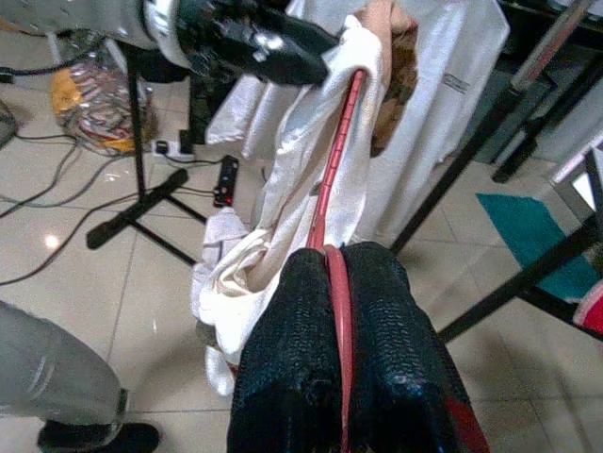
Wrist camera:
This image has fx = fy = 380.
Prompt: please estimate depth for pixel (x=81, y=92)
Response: about 44.9 inches

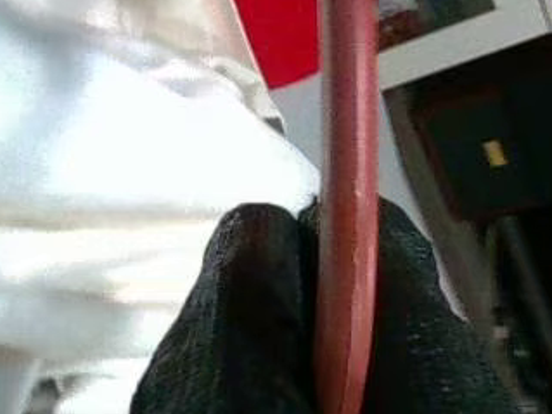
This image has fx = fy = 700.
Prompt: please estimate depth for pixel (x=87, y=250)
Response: about 7.5 inches

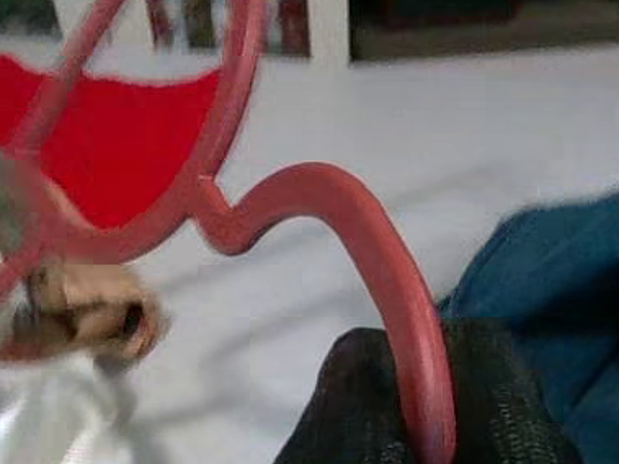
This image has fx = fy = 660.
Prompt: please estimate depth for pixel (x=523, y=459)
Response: about 2.4 inches

